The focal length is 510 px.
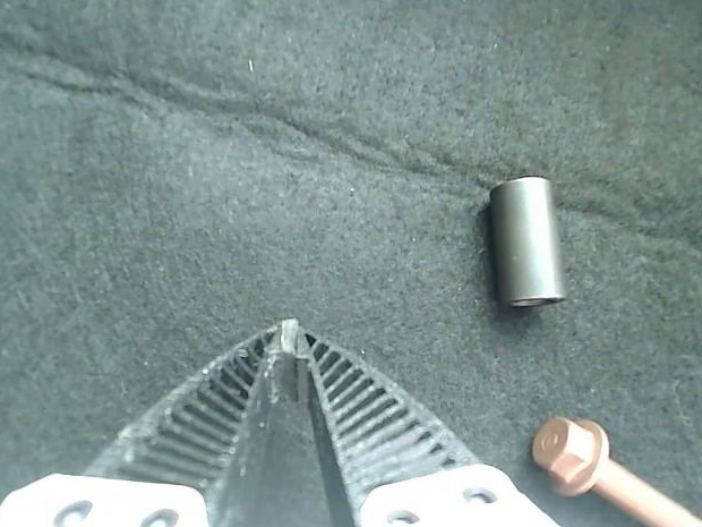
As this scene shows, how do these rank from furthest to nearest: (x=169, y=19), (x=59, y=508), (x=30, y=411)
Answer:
(x=169, y=19) → (x=30, y=411) → (x=59, y=508)

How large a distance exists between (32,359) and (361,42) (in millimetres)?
121

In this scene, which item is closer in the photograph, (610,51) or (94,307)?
(94,307)

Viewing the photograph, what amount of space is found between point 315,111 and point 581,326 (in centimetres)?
9.6

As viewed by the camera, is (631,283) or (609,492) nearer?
(609,492)

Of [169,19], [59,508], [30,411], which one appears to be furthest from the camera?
[169,19]

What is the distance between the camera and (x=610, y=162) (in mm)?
159

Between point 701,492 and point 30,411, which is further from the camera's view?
point 701,492

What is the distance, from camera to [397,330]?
0.449 feet

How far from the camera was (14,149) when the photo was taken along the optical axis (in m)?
0.128

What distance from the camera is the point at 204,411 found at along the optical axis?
0.301ft

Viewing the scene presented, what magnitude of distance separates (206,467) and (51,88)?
0.108 meters

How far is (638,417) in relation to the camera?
14.6 centimetres

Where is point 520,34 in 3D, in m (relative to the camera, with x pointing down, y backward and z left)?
(-0.071, -0.161, -0.053)

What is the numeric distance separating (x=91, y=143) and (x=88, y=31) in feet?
0.106

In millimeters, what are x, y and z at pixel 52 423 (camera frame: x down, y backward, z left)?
(37, -119, 70)

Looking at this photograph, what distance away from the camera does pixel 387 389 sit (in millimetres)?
100

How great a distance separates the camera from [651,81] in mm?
168

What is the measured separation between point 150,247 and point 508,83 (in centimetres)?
11.5

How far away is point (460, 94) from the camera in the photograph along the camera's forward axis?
15.3 cm

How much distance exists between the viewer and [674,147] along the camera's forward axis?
0.540 ft

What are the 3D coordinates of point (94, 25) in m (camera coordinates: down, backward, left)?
(-0.064, -0.137, 0.069)

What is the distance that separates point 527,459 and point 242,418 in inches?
3.26
